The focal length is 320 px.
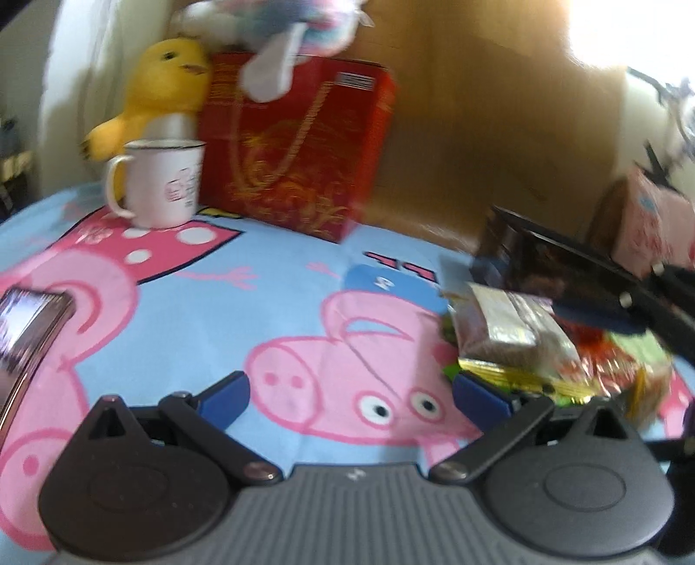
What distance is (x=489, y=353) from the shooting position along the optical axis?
0.178m

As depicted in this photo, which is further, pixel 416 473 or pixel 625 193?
pixel 625 193

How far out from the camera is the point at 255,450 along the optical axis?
0.405 ft

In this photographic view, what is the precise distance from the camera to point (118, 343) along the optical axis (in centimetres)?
14.6

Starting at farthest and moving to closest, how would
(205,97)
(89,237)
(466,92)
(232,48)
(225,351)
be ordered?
(466,92)
(205,97)
(232,48)
(89,237)
(225,351)

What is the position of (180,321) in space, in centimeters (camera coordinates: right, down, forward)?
(-10.7, 1.5, 17.8)

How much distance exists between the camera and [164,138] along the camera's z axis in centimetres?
28.7

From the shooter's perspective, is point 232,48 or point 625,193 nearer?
point 232,48

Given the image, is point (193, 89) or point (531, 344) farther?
point (193, 89)

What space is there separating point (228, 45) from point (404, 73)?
0.750 ft

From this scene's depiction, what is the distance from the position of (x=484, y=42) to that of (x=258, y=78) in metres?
0.305

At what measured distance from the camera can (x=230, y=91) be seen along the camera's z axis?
0.950ft

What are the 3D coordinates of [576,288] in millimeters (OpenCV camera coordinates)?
(215, -8, 264)

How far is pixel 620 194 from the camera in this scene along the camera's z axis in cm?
37.4

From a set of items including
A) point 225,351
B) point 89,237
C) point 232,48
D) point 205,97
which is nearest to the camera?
point 225,351

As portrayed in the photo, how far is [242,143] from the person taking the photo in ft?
1.032

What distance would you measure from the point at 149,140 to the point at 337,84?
21.6cm

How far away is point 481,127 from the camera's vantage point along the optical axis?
373mm

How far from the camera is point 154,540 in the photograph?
3.4 centimetres

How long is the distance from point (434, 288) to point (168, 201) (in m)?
0.272

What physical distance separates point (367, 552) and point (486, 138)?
46.2 centimetres

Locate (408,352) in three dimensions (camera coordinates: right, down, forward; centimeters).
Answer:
(3.5, 3.6, 20.7)

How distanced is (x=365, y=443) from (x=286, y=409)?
0.041m
